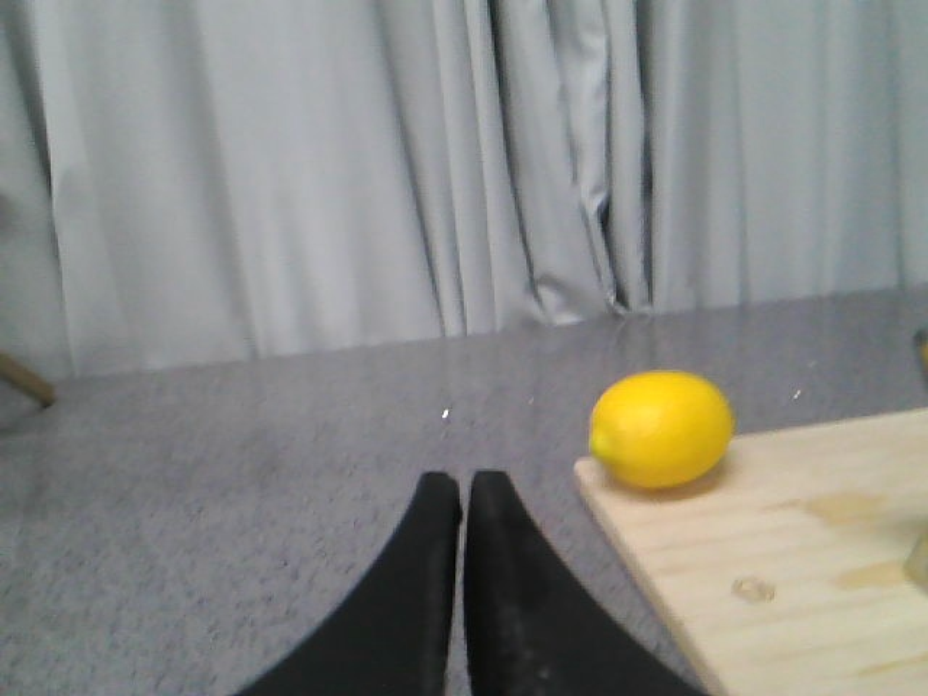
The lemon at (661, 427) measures 7.7 centimeters across.
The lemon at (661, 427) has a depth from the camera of 37.8 centimeters.
